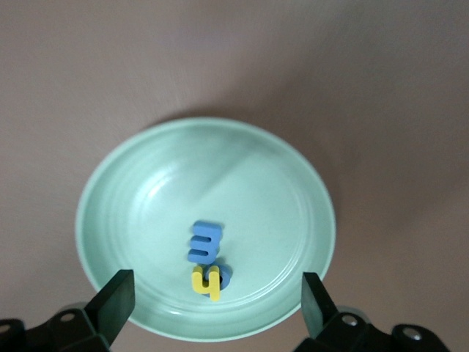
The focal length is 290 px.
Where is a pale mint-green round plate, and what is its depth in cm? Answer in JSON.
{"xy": [222, 171], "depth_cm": 22.2}
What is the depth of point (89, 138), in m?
0.215
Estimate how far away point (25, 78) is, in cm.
19.9
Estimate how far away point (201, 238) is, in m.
0.241
